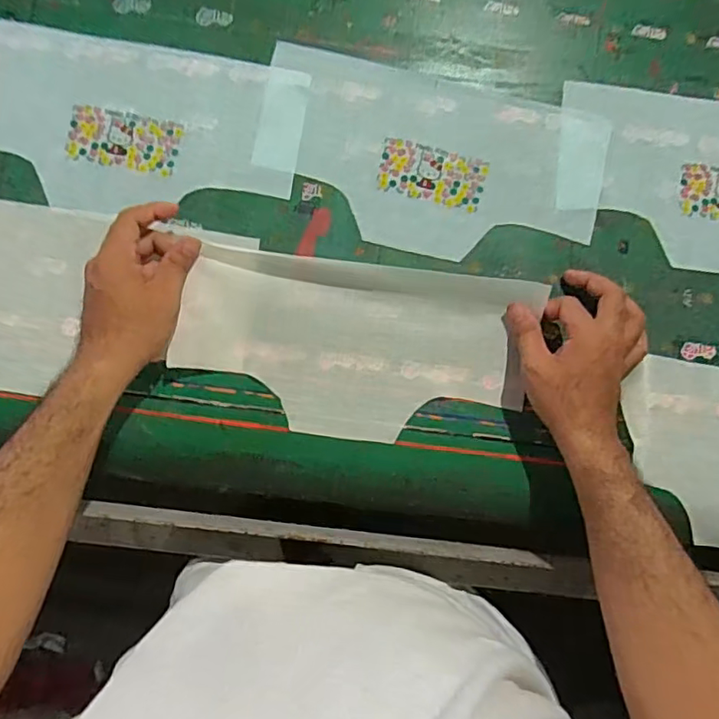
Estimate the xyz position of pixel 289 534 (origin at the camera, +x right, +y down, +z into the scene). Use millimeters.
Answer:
(-59, 148, 473)

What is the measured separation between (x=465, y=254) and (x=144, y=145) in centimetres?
31.4

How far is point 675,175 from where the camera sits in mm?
548

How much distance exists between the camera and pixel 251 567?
412mm

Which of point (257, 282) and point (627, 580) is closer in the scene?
point (627, 580)

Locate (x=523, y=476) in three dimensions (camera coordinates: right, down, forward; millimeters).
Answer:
(151, 108, 514)

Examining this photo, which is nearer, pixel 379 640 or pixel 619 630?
pixel 379 640

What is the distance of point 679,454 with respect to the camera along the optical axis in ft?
1.732

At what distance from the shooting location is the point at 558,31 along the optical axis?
0.553 metres

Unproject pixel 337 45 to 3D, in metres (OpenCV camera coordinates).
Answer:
(-0.021, -0.300, 0.535)

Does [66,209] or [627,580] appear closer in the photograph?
[627,580]

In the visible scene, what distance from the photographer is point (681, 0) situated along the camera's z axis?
1.833ft

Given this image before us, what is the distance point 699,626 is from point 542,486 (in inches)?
6.97

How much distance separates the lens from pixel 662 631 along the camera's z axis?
1.175ft

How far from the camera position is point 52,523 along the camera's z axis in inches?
14.93

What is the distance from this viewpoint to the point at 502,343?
0.515 m

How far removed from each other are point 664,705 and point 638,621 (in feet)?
0.158

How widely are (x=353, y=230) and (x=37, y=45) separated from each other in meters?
0.336

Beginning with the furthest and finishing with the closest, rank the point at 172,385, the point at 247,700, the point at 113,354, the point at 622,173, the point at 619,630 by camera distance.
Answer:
the point at 622,173 → the point at 172,385 → the point at 113,354 → the point at 619,630 → the point at 247,700

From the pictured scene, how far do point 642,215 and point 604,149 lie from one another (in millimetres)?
73

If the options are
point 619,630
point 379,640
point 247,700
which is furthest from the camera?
point 619,630

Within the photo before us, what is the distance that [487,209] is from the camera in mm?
527

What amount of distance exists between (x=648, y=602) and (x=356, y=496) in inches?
9.52
